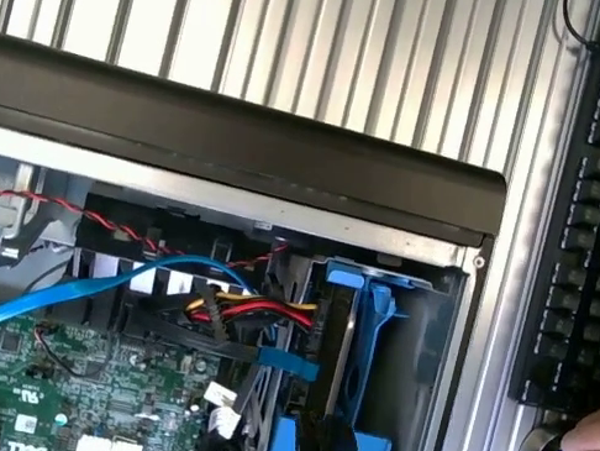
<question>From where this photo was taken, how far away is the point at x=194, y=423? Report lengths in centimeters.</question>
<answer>34.1</answer>
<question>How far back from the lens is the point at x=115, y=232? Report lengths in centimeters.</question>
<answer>25.8</answer>
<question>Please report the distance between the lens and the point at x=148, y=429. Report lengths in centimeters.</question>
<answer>33.6</answer>
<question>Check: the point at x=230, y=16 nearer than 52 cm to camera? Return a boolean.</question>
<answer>True</answer>
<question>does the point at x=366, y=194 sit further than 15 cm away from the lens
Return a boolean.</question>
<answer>True</answer>
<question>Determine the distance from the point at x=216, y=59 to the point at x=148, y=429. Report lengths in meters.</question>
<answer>0.276</answer>
